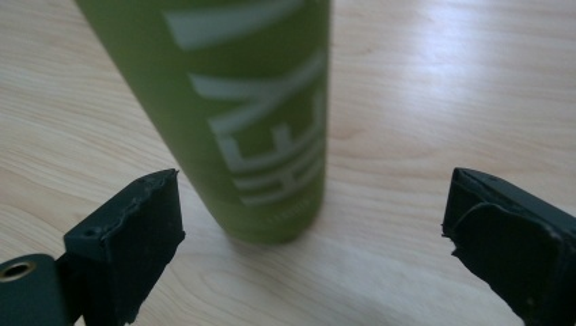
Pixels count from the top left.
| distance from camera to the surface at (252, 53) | 7.8 cm |
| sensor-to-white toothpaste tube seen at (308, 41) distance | not visible |
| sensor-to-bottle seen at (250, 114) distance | 9.2 cm |
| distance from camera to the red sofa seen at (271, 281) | no red sofa in this image |
